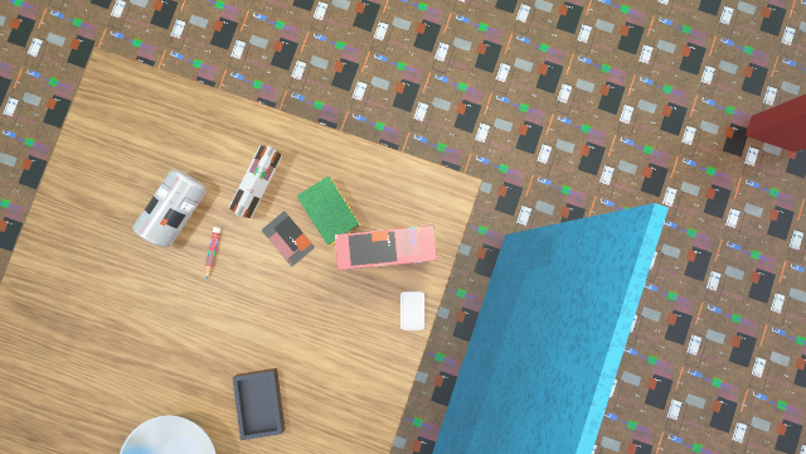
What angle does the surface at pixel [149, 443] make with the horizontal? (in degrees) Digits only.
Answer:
46
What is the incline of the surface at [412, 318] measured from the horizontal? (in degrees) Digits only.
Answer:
0
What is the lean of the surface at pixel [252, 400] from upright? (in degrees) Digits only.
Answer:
90
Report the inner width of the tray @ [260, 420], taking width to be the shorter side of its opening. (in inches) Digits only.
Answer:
2.2
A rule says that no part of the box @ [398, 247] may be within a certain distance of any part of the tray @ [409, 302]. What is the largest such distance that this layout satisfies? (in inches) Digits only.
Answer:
2.0
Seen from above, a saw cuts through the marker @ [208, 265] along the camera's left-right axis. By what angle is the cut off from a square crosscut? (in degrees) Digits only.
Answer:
13
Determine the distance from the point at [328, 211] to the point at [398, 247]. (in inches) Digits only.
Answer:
8.7
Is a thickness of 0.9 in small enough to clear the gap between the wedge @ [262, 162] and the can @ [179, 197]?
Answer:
Yep.
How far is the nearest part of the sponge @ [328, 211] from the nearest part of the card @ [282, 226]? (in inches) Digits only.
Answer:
1.0
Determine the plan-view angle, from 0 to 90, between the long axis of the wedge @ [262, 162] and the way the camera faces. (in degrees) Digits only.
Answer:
27
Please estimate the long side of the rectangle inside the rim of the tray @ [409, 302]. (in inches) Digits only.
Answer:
2.4
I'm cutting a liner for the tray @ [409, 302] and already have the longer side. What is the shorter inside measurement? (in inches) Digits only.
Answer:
1.5
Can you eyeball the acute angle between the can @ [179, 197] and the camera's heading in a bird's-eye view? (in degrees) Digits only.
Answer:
34
